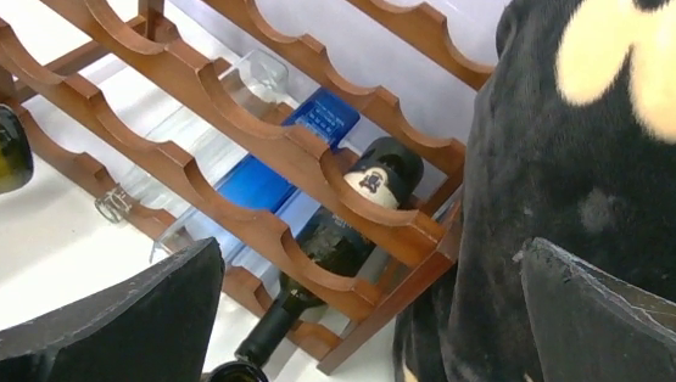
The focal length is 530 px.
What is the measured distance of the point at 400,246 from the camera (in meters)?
0.342

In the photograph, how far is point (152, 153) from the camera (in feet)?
1.428

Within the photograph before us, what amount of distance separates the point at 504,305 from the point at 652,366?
19.4 centimetres

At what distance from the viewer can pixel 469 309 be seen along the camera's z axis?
29.9 centimetres

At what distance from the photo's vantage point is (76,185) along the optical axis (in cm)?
55.7

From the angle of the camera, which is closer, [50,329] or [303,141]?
[50,329]

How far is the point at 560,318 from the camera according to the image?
11.4 cm

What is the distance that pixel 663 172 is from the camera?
165mm

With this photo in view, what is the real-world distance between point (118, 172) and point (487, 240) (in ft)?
1.350

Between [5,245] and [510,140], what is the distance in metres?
0.471

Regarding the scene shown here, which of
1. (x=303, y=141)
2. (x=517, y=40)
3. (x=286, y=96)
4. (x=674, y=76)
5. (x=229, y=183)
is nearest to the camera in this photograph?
(x=674, y=76)

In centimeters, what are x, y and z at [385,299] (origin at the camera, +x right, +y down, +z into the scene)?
(3.6, 8.1, 39.3)

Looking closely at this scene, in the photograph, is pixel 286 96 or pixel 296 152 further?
pixel 286 96

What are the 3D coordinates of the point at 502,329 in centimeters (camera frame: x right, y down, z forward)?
(8.7, 7.3, 27.4)

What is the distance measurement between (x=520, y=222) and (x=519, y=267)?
0.022 m

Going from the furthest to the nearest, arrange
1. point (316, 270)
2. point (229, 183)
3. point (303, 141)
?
1. point (229, 183)
2. point (316, 270)
3. point (303, 141)

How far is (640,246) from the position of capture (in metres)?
0.177

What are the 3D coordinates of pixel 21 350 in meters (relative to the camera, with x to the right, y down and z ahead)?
(-0.043, 0.022, 0.074)

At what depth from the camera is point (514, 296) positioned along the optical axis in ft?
0.824

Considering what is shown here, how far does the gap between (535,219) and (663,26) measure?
0.092 meters

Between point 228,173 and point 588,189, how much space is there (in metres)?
0.374

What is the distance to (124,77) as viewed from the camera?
64.8 centimetres

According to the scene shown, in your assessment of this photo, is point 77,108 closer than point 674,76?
No
